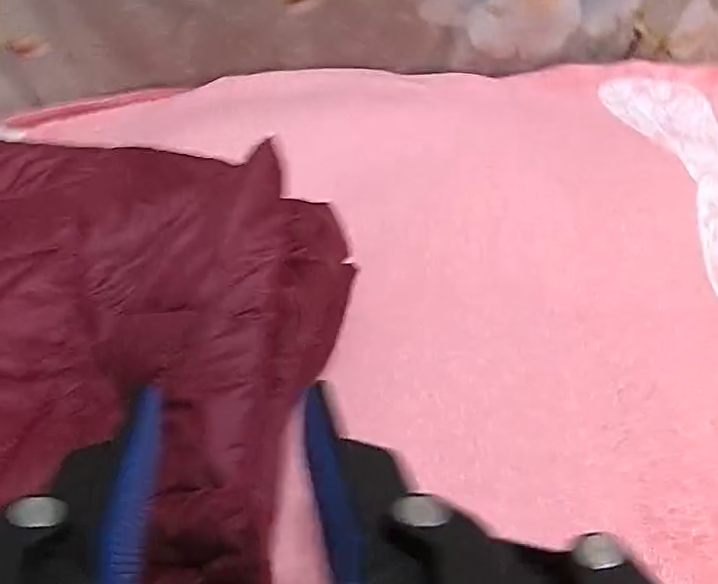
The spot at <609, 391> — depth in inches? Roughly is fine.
10 inches.

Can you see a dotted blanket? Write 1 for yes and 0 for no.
0

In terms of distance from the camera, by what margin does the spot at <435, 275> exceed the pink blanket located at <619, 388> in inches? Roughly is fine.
2 inches.

